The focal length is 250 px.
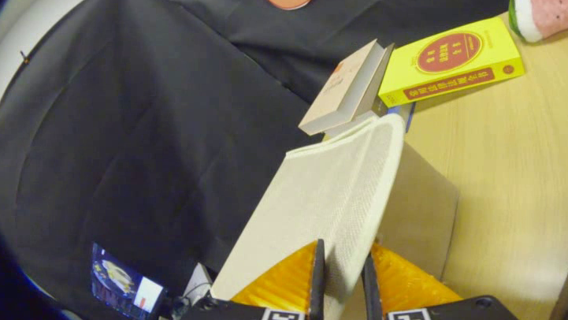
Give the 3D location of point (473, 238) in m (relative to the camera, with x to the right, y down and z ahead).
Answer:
(0.201, 0.111, 0.213)

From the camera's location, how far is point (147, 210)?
962 mm

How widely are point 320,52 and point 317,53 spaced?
1.1 centimetres

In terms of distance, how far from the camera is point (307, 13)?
2.439ft

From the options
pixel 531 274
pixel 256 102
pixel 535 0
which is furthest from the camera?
pixel 256 102

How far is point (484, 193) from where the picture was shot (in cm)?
23.2

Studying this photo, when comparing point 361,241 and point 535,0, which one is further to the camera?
point 535,0

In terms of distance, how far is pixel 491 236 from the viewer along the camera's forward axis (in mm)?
194

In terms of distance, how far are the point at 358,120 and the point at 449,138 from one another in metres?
0.194

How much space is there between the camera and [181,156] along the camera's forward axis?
1.006 meters

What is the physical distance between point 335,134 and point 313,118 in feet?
0.215

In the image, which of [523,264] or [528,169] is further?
[528,169]

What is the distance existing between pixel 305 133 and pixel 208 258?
2.619 feet

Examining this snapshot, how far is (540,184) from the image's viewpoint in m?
0.164

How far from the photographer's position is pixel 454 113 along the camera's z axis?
1.145ft

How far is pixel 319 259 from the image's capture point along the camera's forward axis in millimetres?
126

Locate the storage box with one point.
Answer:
[420, 210]

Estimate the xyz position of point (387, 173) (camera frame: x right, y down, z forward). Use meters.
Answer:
(0.060, 0.010, 0.142)
